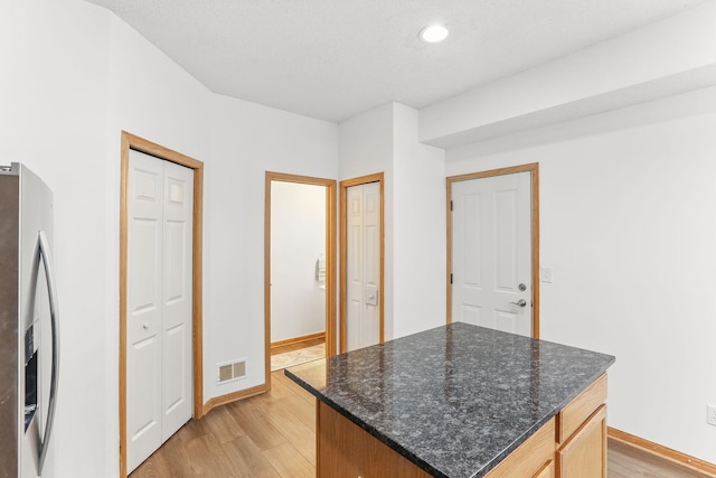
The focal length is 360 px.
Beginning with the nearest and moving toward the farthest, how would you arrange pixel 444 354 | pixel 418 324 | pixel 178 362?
pixel 444 354 < pixel 178 362 < pixel 418 324

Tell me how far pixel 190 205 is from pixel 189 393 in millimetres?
1467

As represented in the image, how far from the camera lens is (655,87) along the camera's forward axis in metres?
2.20

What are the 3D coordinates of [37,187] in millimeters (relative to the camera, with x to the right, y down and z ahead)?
(-1093, -176, 1242)

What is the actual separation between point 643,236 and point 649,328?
0.62 metres

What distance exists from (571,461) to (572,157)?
7.28ft

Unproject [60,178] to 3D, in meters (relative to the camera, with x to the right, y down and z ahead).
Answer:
(-1.44, -0.29, 1.76)

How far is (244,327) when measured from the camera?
325 centimetres

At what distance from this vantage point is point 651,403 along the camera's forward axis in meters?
2.43

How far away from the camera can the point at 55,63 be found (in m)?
1.72

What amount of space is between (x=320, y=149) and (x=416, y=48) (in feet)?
5.35

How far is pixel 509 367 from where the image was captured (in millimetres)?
1520

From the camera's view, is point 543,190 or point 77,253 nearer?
point 77,253

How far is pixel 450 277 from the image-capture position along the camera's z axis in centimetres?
365

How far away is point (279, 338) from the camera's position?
480 cm

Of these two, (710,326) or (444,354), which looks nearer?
(444,354)

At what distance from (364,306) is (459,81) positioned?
2.19 meters

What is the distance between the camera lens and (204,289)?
2938mm

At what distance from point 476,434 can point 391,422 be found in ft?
0.78

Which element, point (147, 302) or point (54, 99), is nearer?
point (54, 99)

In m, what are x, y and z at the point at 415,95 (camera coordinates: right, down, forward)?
(0.49, -1.22, 3.10)

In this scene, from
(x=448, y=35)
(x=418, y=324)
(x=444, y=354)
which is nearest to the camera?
(x=444, y=354)

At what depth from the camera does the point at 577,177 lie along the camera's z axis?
2768 mm
